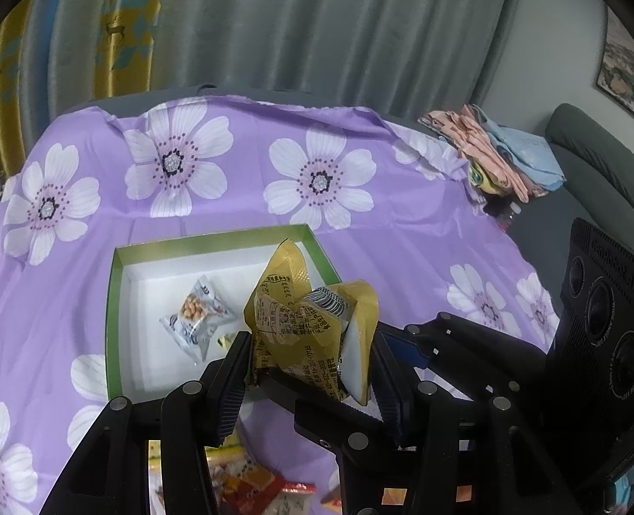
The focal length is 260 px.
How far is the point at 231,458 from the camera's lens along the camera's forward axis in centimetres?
18.4

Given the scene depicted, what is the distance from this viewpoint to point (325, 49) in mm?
730

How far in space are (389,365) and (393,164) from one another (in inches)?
21.63

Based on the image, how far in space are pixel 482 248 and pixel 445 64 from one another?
913mm

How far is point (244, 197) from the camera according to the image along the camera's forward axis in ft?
1.637

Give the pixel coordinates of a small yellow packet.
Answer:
[227, 340]

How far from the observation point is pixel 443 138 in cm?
62.8

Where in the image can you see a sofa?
(604, 156)

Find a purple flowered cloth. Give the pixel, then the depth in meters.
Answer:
(313,182), 0.532 meters

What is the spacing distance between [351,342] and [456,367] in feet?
0.203

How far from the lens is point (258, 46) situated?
25.07 inches

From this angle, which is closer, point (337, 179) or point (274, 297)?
point (274, 297)

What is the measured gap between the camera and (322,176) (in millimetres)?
534

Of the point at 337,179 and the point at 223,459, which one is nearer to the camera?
the point at 223,459

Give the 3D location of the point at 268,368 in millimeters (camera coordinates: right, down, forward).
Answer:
(-18, 42, 94)

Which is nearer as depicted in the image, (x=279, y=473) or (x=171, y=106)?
(x=279, y=473)

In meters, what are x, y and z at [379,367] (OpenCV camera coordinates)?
(0.023, 0.040, 0.088)

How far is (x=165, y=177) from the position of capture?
1.364ft

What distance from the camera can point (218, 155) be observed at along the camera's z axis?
1.451 feet

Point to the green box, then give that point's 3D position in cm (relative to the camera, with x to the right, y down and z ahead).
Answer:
[114, 302], at (-22.7, 4.7, 22.8)

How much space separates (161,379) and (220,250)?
7.34 inches

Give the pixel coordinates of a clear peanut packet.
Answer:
(197,314)
